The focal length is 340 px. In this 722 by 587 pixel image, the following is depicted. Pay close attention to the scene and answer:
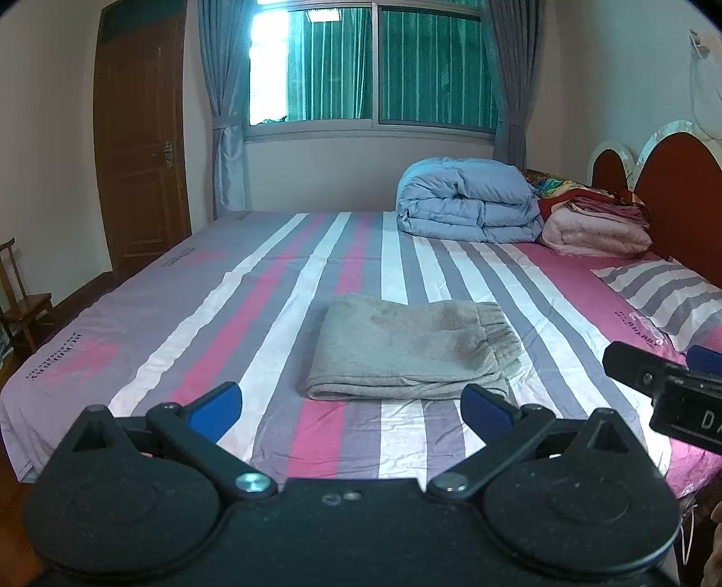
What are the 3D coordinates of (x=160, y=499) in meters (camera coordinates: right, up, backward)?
(-0.037, -0.037, -0.049)

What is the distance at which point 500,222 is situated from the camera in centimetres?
109.7

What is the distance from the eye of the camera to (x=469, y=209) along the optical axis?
3.607ft

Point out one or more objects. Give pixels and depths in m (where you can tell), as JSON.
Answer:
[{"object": "bed", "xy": [217, 316], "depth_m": 0.637}, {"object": "pants", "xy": [411, 346], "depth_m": 0.503}, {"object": "brown door", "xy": [140, 149], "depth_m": 1.671}, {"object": "wooden chair", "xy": [23, 307]}, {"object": "window", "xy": [375, 68]}, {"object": "striped pillow", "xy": [668, 298]}]

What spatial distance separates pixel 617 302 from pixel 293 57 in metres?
2.115

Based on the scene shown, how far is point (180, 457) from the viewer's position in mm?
70

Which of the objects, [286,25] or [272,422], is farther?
[286,25]

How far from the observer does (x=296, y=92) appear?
1.740m

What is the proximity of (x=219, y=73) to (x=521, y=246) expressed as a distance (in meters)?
1.787

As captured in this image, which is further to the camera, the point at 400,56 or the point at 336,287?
the point at 400,56

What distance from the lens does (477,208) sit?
1094mm

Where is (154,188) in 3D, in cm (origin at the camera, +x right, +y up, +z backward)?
(-129.0, 78.7, -179.7)

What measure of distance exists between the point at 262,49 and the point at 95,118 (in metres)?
1.283

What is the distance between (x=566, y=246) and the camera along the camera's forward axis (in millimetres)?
1036

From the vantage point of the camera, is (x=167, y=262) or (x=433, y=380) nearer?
(x=433, y=380)

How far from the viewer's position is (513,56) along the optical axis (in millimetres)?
1384

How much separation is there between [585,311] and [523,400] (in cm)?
40.1

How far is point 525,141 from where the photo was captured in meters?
1.688
